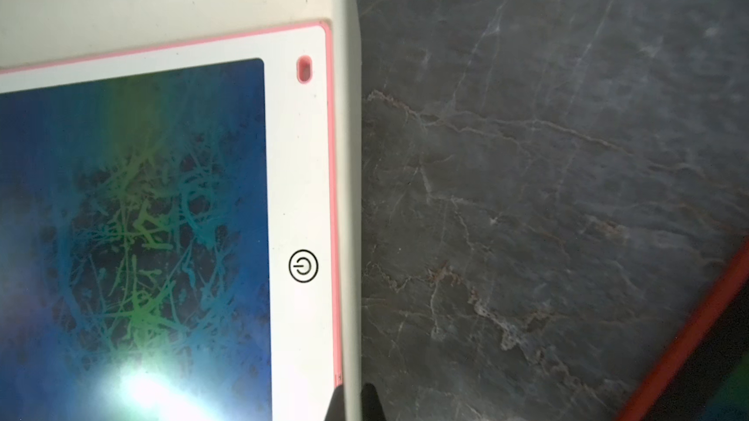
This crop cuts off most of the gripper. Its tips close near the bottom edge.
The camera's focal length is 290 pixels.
What is the distance that the fingertips are from the writing tablet near (x=109, y=169), in inches?
Around 5.9 inches
